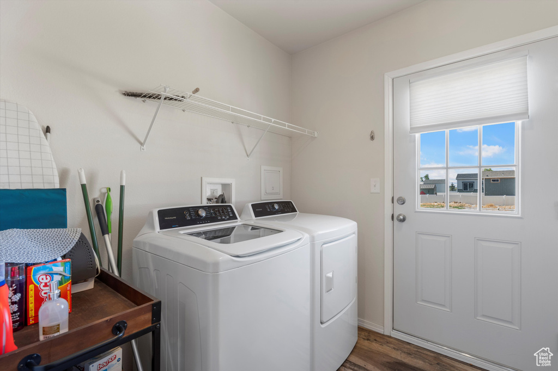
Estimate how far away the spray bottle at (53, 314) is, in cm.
74.8
